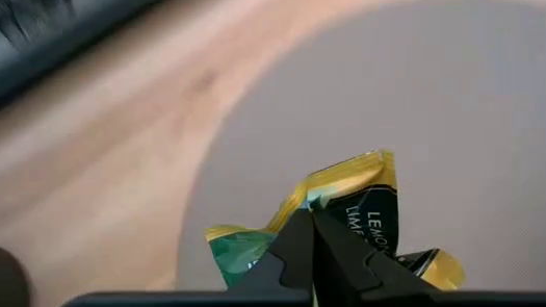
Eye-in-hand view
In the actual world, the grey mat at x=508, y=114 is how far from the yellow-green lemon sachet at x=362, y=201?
About 170 mm
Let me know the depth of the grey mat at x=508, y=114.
About 212 mm
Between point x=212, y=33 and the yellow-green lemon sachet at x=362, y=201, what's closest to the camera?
The yellow-green lemon sachet at x=362, y=201
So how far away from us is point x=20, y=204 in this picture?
About 216 mm
